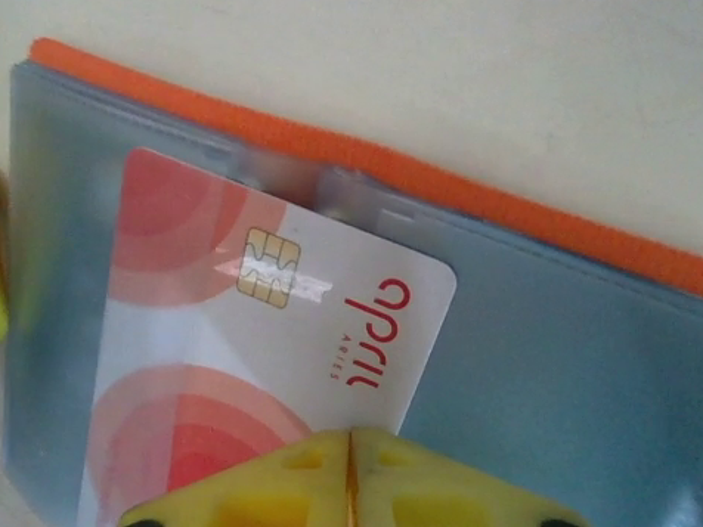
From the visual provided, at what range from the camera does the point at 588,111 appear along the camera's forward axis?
0.07 m

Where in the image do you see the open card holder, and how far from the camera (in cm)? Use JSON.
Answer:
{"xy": [612, 338], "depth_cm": 7.9}

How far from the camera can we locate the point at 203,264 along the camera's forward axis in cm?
10.3

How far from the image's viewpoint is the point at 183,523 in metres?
0.07

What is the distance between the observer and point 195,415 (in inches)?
4.47

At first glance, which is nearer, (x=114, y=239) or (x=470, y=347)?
(x=470, y=347)

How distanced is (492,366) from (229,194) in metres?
0.05

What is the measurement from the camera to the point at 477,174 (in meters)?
0.08

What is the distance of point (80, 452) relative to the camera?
0.14 metres

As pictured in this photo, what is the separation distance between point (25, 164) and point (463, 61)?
3.65 inches

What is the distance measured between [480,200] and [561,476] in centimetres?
4.3

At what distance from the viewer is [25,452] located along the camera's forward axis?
147 millimetres

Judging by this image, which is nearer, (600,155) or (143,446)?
(600,155)

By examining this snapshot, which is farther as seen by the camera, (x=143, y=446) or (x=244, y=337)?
(x=143, y=446)

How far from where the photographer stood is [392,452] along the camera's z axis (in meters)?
0.08

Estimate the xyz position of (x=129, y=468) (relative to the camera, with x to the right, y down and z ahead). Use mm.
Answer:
(-49, 45, 128)

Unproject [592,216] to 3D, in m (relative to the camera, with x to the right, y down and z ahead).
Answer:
(0.032, -0.006, 0.077)

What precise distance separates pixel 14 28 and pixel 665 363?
13.1 centimetres
